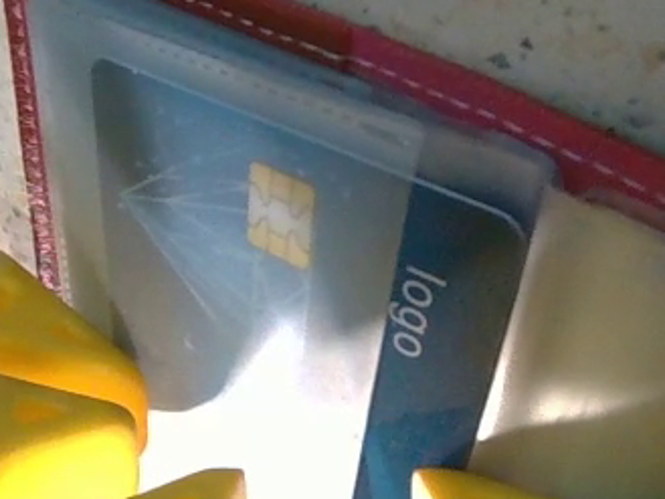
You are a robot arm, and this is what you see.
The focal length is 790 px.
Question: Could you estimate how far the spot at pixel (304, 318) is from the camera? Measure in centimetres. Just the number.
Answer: 9.3

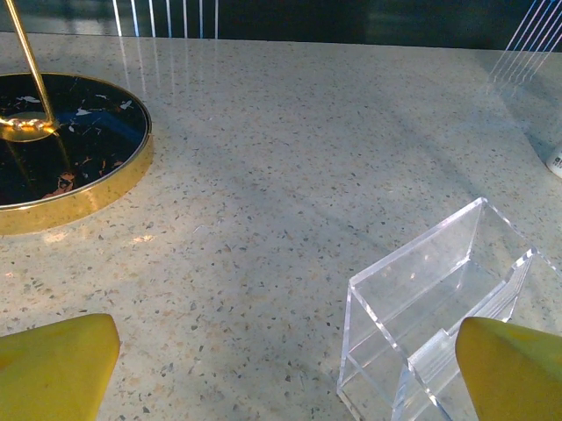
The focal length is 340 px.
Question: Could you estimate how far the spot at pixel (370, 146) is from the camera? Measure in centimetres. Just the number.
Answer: 31.1

